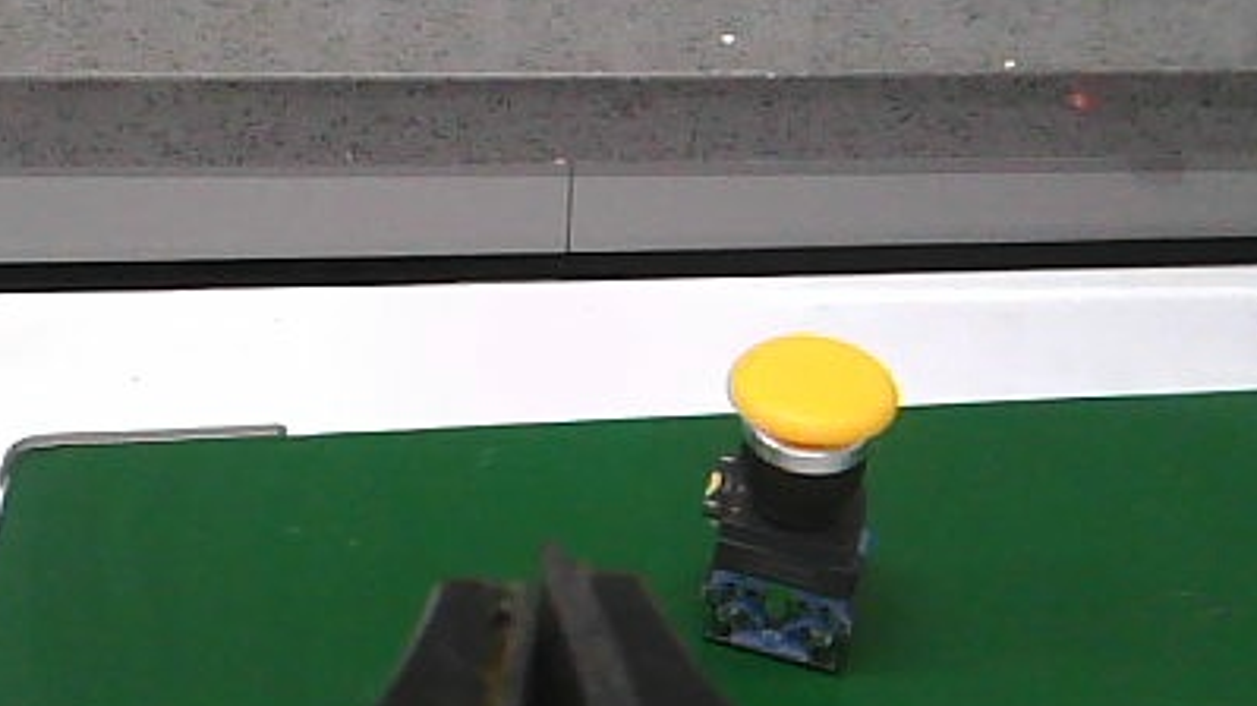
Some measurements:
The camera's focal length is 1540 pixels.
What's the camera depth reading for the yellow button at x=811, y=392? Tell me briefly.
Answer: 352mm or so.
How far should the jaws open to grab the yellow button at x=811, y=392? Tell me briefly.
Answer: Maybe 37mm.
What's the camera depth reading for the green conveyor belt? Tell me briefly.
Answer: Somewhere near 400mm.
